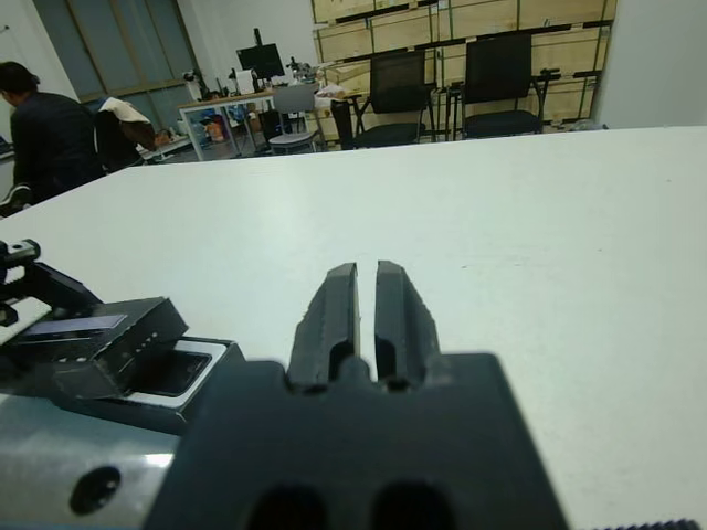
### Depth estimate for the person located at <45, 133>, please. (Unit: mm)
Somewhere near 1654 mm.

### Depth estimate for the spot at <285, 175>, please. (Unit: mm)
Somewhere near 539 mm.

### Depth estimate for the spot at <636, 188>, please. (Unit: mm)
Somewhere near 327 mm.

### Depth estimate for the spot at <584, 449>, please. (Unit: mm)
Somewhere near 137 mm.

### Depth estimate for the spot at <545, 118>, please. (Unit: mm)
Somewhere near 2237 mm.

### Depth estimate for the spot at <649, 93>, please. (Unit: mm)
Somewhere near 1869 mm.

